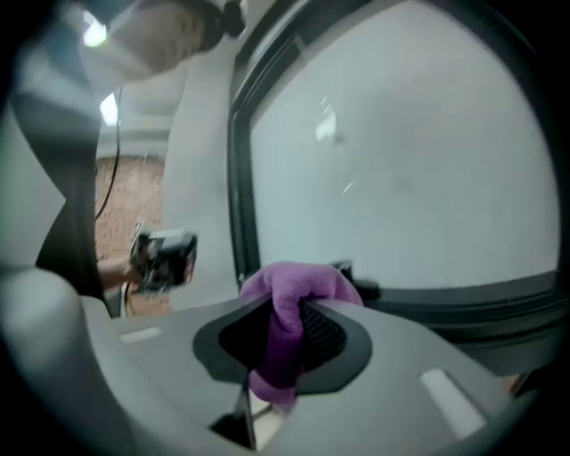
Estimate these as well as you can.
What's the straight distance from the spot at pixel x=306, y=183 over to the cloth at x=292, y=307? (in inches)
Approximately 12.9 in
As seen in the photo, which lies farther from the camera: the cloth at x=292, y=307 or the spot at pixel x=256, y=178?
The spot at pixel x=256, y=178
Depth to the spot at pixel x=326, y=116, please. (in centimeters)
Approximately 28.4 cm
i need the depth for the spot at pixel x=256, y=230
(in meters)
Approximately 0.562 m
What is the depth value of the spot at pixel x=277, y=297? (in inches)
Approximately 3.6 in
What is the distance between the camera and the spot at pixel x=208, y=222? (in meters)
Approximately 0.533 m
